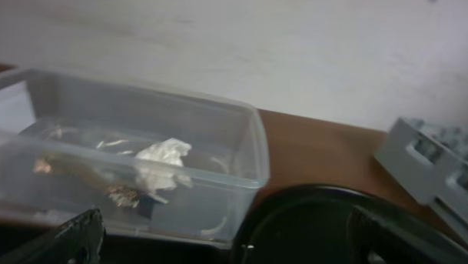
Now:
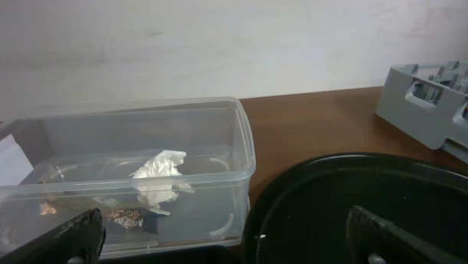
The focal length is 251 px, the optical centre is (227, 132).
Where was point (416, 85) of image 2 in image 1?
[419, 140]
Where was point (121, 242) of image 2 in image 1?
[111, 218]
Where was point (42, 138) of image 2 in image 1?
[51, 94]
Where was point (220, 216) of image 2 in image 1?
[217, 217]
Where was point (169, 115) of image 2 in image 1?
[184, 105]
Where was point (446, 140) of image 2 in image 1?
[436, 199]
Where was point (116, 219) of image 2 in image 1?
[111, 194]
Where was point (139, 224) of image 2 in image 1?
[134, 205]
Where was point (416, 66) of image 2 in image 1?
[422, 122]
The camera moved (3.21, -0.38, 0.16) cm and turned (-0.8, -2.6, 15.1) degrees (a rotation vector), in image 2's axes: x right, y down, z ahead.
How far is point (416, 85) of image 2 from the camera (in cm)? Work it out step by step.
Same point in image 1: (419, 140)
Lens distortion: small
Without the rotation = (419, 140) rotated by (0.8, 2.6, -15.1) degrees = (433, 83)
Parallax in x = 433 - 416 = 17 px
Pixels from centre = 433 - 227 = 206 px
Depth = (focal length · move right - pixels from centre · move ahead) / parallax = (251 · 3.21 - 206 · 0.16) / 17 = (805.71 - 32.96) / 17 = 772.75 / 17 = 45.5 cm
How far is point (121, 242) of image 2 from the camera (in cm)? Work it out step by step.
Same point in image 1: (111, 218)
Lens distortion: small
Without the rotation = (111, 218) rotated by (0.8, 2.6, -15.1) degrees = (150, 238)
Parallax in x = 150 - 121 = 29 px
Pixels from centre = 150 - 227 = -77 px
Depth = (focal length · move right - pixels from centre · move ahead) / parallax = (251 · 3.21 - (-77) · 0.16) / 29 = (805.71 - (-12.32)) / 29 = 818.03 / 29 = 28.2 cm
